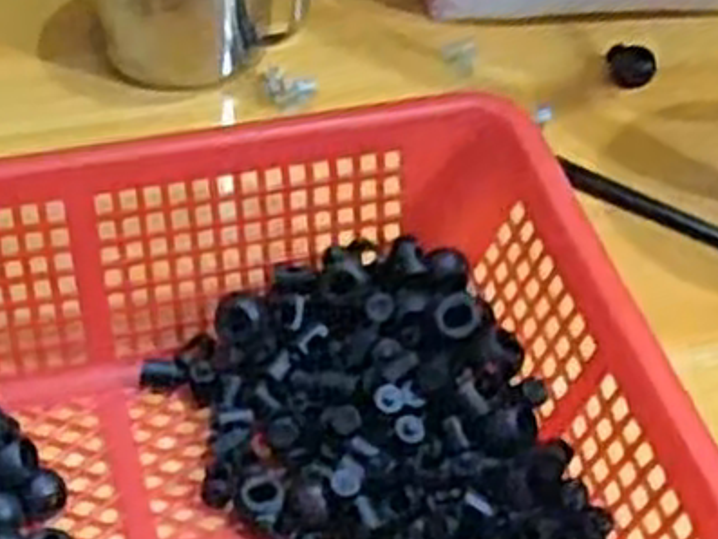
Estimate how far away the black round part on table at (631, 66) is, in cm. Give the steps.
Endpoints: (605, 66), (657, 66)
Actual size ≈ 2.3 cm
Size in the image = 657 - 605 = 52 px
Focal length ≈ 1270 px
Depth = focal length * actual size / size in the image = 1270 * 2.3 / 52 = 56.2 cm
